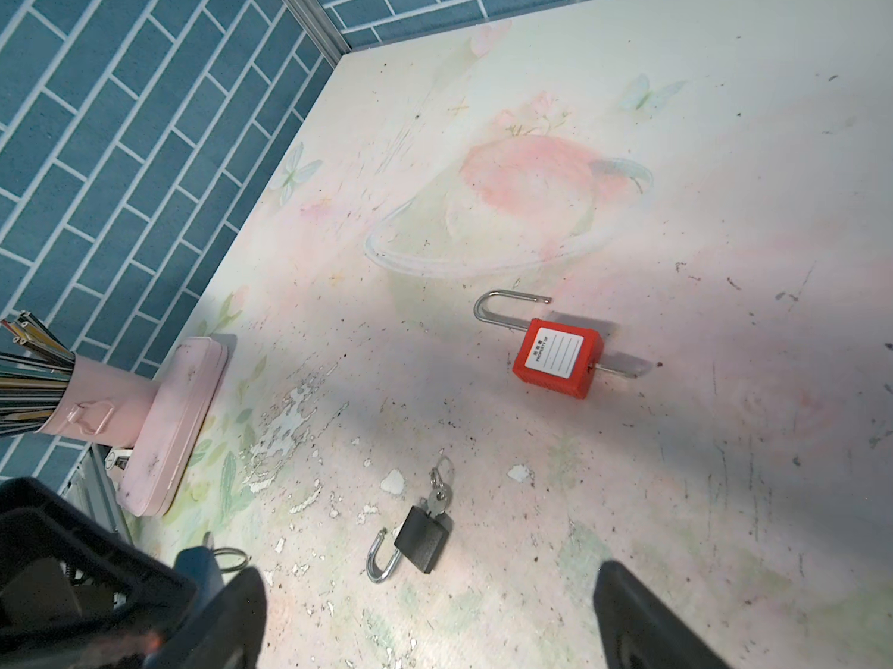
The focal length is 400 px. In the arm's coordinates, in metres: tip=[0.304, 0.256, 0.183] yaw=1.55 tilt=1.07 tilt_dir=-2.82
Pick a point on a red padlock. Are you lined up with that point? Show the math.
Red padlock: at (563, 349)
Spot straight below the gripper: (584, 589)
Offset right in the image ≈ 0.017 m (as if seen from straight overhead; perspective puts the point's pixel left of the landing spot)
Offset up in the image ≈ 0.124 m
Image right, in the arm's axes = (cos(yaw), sin(yaw)) = (cos(1.55), sin(1.55)) = (0.021, 1.000)
Image up, in the arm's axes = (-sin(yaw), cos(yaw)) = (-1.000, 0.021)
Move = offset right × image right + offset up × image up = 0.017 × (0.021, 1.000) + 0.124 × (-1.000, 0.021) = (-0.124, 0.020) m
Goal = tip + move = (0.304, 0.256) + (-0.124, 0.020) = (0.180, 0.276) m
Length of the move = √((-0.124)² + 0.020²) = 0.126 m
Lined up (within 0.02 m)? 0.126 ≥ 0.02, so no
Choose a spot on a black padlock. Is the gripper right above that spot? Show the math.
Black padlock: at (420, 540)
Spot straight below the gripper: (584, 589)
Offset right in the image ≈ -0.098 m
Offset up in the image ≈ 0.028 m
Image right, in the arm's axes = (cos(yaw), sin(yaw)) = (cos(1.55), sin(1.55)) = (0.021, 1.000)
Image up, in the arm's axes = (-sin(yaw), cos(yaw)) = (-1.000, 0.021)
Move = offset right × image right + offset up × image up = -0.098 × (0.021, 1.000) + 0.028 × (-1.000, 0.021) = (-0.030, -0.097) m
Goal = tip + move = (0.304, 0.256) + (-0.030, -0.097) = (0.274, 0.159) m
Length of the move = √((-0.030)² + (-0.097)²) = 0.102 m
Lined up (within 0.02 m)? 0.102 ≥ 0.02, so no
